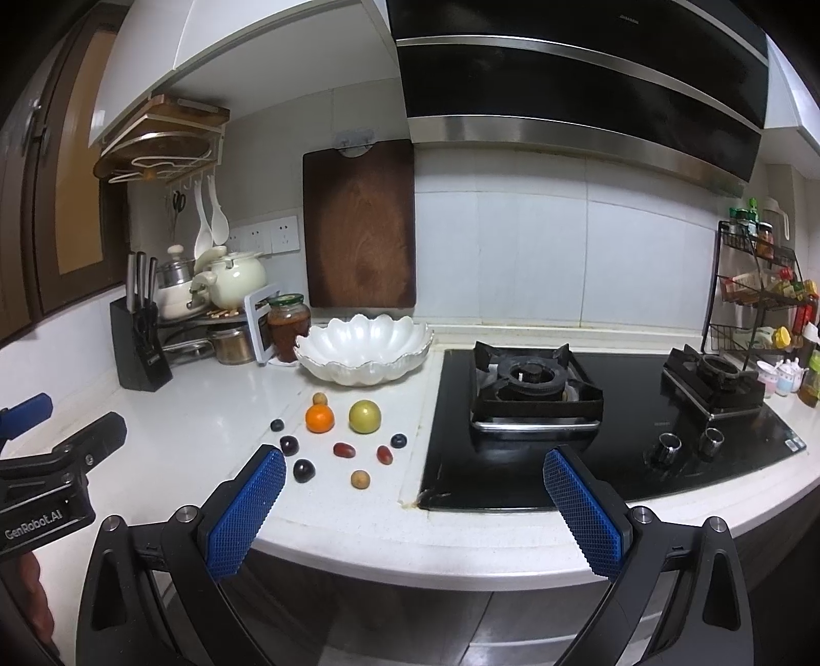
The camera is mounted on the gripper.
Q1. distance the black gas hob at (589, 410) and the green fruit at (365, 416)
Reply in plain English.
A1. 0.325 m

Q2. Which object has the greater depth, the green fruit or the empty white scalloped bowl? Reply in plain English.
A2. Farther: the empty white scalloped bowl

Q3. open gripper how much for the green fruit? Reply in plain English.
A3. Just about 0.048 m.

